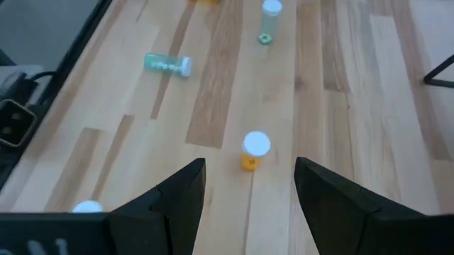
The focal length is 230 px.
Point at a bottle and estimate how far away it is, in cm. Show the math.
Position in the image: (158, 62)
Edges: (144, 62), (191, 67)
Size in the image = √((191 - 144)² + (67 - 62)²) = 47 px
Real size ≈ 6.7 cm
Distance = focal length · real size / size in the image = 230 · 6.7 / 47 = 32.8 cm
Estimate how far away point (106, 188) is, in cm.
25.6
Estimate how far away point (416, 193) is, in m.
0.27
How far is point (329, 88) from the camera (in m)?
0.33
